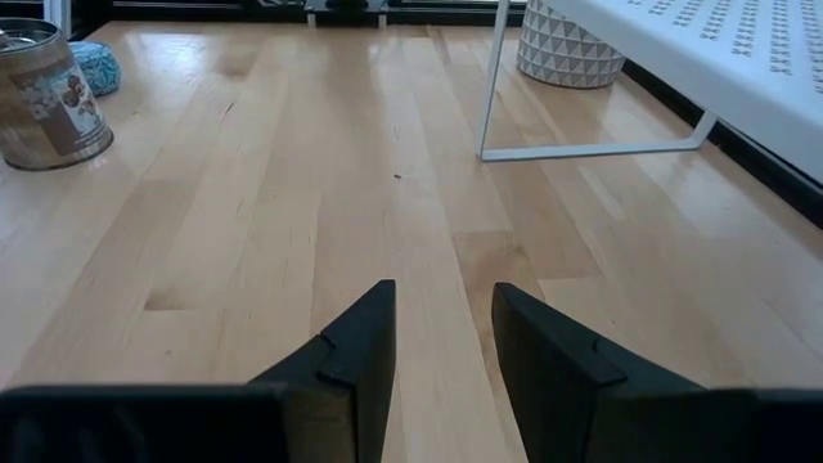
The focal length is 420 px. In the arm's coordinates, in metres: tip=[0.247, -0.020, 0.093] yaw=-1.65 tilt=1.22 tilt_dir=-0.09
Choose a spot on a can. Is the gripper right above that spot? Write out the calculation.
Can: pixel (55, 133)
Spot straight below the gripper: below the picture
Offset right in the picture ≈ -0.276 m
Offset up in the picture ≈ 0.215 m
Picture right, in the arm's axes = (cos(yaw), sin(yaw)) = (cos(-1.65), sin(-1.65)) = (-0.079, -0.997)
Picture up, in the arm's axes = (-sin(yaw), cos(yaw)) = (0.997, -0.079)
Move = offset right * picture right + offset up * picture up = -0.276 * (-0.079, -0.997) + 0.215 * (0.997, -0.079) = (0.236, 0.258) m
New position = tip + move = (0.247, -0.020) + (0.236, 0.258) = (0.483, 0.238) m
Length of the move = sqrt(0.236^2 + 0.258^2) = 0.350 m
Lined up (within 0.02 m)? 0.350 >= 0.02, so no
